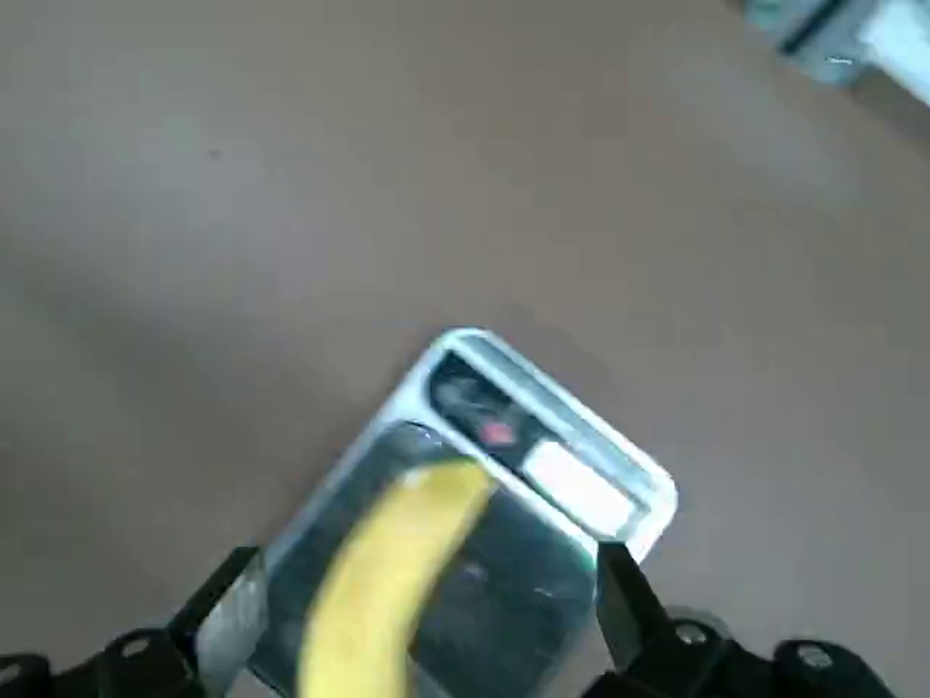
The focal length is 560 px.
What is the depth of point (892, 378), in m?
0.330
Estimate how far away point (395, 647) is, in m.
0.267
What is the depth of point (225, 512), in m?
0.298
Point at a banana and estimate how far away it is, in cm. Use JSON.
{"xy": [379, 580], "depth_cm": 27.1}
